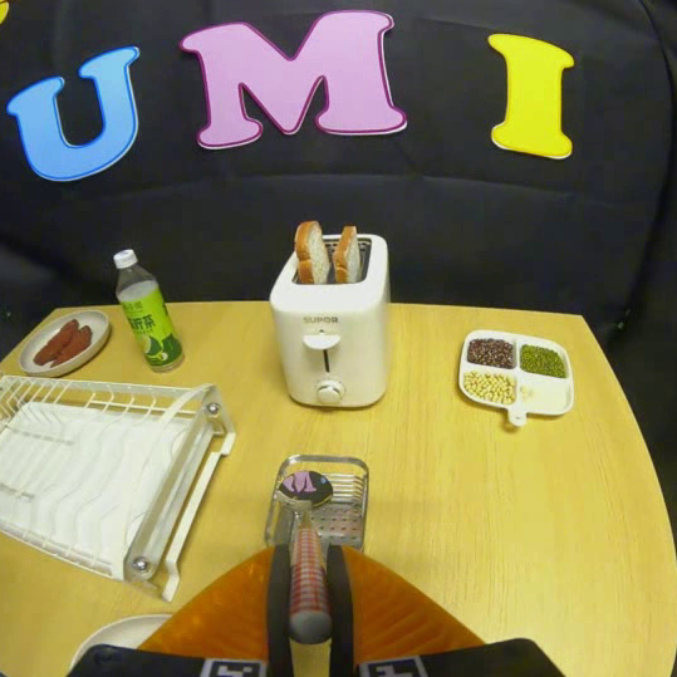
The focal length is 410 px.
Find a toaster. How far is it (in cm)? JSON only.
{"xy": [333, 335], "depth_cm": 40.4}
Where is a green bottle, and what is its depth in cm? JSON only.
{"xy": [143, 307], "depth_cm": 50.4}
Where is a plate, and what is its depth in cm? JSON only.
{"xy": [87, 317], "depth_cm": 72.1}
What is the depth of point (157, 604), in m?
0.314
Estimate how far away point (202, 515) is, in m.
0.387
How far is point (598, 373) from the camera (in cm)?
47.6
